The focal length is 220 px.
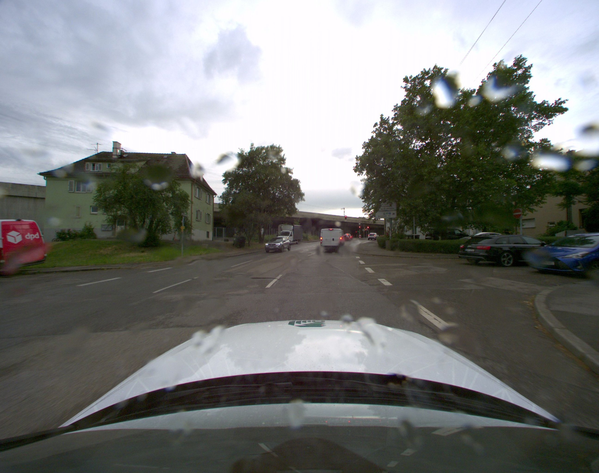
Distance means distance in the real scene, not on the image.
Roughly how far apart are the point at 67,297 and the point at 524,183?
26.6 m

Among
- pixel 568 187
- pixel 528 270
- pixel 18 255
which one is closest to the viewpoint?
pixel 528 270

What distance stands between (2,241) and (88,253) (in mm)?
9281

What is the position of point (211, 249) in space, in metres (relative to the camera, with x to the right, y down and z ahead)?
(-8.87, 1.32, 21.64)

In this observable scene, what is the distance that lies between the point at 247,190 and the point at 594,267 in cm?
2782

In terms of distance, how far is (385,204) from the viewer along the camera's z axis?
70.6 feet

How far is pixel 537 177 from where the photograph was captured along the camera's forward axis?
17.4 metres

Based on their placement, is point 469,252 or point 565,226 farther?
point 565,226

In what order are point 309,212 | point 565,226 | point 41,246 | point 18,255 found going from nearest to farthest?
1. point 18,255
2. point 41,246
3. point 565,226
4. point 309,212

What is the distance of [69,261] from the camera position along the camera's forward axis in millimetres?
14898

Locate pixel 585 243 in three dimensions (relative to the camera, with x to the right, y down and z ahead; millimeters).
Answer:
(11085, 331, 8827)

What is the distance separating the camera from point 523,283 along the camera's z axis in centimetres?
666

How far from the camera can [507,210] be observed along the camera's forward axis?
63.4ft

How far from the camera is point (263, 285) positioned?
7.19 meters

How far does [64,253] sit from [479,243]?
29.2 m

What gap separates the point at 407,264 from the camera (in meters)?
11.6

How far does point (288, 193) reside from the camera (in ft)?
107

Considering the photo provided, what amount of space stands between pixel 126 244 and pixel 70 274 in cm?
1160

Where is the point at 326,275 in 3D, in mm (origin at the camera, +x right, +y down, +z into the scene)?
(898, 1557, 8684)

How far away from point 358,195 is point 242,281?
21.0m

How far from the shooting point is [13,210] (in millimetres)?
32023

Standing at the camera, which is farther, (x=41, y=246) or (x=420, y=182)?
(x=420, y=182)

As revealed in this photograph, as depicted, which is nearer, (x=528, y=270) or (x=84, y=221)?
(x=528, y=270)
